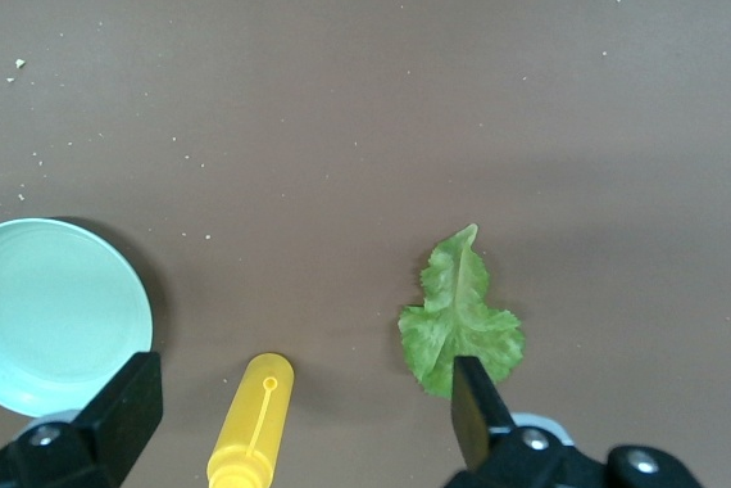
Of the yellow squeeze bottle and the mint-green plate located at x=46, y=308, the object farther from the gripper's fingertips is the mint-green plate.
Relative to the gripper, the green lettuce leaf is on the right.
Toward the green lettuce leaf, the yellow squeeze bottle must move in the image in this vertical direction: up.
